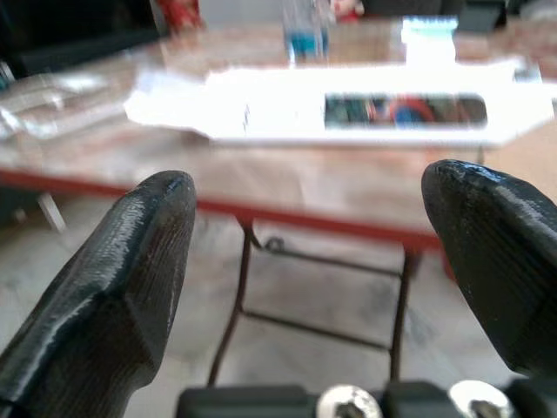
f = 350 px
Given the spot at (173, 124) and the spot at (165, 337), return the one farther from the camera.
The spot at (173, 124)
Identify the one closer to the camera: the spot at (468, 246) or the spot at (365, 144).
The spot at (468, 246)
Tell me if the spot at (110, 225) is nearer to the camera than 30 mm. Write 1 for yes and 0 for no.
0
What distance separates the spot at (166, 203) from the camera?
73 mm
